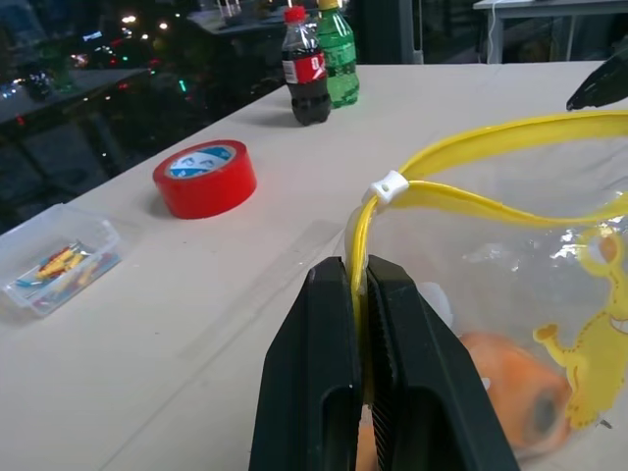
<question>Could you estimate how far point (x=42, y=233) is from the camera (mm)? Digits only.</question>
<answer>426</answer>
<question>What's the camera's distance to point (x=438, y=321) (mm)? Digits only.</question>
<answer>70</answer>
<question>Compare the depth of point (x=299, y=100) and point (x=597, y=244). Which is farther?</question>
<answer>point (x=299, y=100)</answer>
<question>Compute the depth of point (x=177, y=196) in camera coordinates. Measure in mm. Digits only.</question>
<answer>402</answer>
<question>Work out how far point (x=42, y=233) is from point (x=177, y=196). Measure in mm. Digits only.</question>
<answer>164</answer>
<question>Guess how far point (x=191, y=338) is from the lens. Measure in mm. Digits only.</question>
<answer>279</answer>
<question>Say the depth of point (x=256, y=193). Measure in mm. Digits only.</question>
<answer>432</answer>
